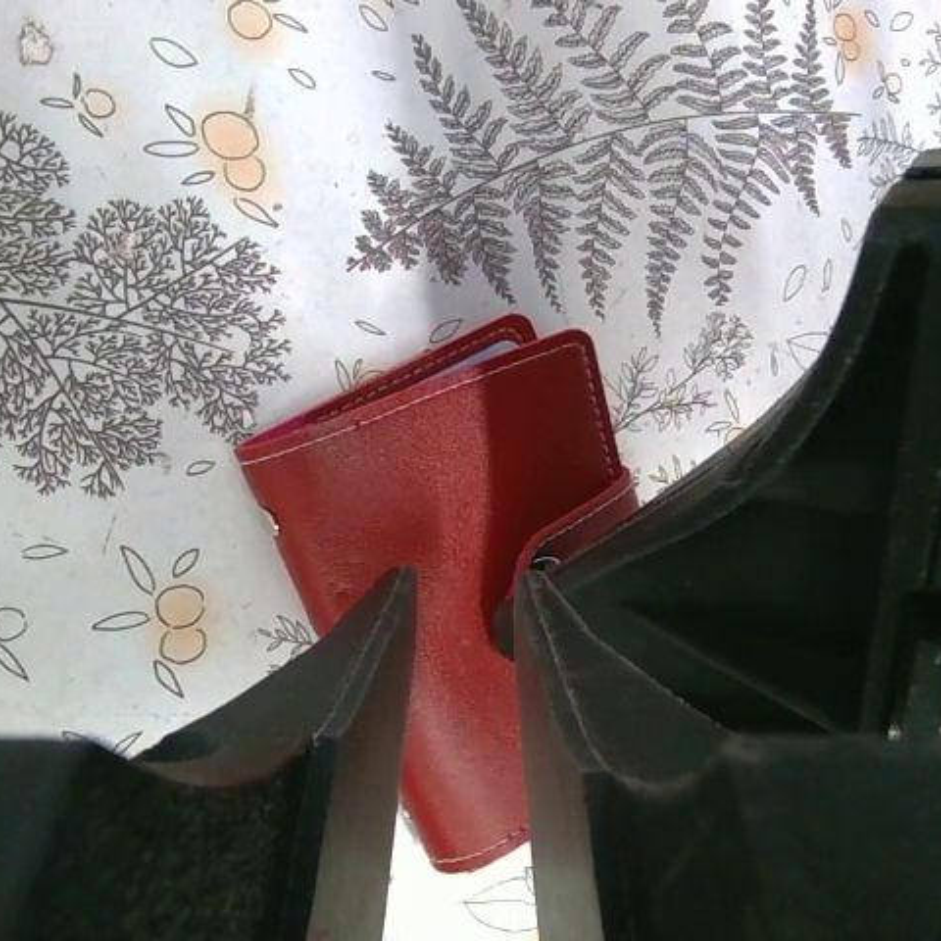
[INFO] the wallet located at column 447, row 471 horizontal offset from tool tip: 4mm left
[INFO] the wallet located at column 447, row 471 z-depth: 175mm
